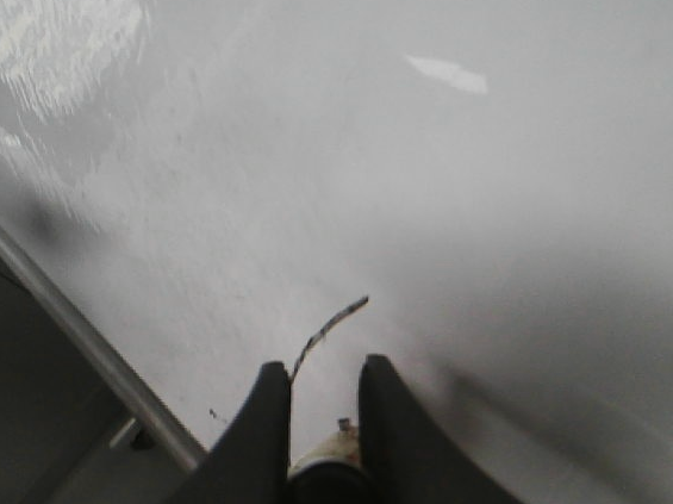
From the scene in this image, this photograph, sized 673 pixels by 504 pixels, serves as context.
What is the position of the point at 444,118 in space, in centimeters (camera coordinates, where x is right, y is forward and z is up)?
(2.7, 14.5, 3.3)

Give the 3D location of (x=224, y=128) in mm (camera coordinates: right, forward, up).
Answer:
(-39, 202, 43)

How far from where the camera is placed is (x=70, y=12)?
261 millimetres

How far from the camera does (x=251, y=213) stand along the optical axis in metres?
0.202

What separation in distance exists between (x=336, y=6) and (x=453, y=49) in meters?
0.040

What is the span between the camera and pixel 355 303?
18.1 centimetres

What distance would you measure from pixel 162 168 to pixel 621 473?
0.185 metres

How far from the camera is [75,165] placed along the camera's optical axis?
0.285 meters

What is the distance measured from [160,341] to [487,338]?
0.514 ft

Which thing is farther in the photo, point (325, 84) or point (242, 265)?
point (242, 265)

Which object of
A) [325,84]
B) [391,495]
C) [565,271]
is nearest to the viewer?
[391,495]

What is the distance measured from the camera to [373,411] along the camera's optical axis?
92mm

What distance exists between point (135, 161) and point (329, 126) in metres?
0.112

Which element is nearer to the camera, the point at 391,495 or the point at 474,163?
the point at 391,495

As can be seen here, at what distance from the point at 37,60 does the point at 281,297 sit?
0.644 ft

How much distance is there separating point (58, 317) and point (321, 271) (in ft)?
0.702

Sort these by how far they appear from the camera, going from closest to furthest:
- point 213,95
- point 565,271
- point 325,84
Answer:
point 565,271
point 325,84
point 213,95

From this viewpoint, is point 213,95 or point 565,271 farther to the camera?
point 213,95

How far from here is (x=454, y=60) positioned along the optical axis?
0.140 metres

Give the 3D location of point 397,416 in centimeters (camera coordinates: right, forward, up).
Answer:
(0.9, 9.0, -2.5)

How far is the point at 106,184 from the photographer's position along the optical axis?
0.267 meters

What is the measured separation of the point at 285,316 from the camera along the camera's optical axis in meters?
0.202

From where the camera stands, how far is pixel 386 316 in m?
0.175
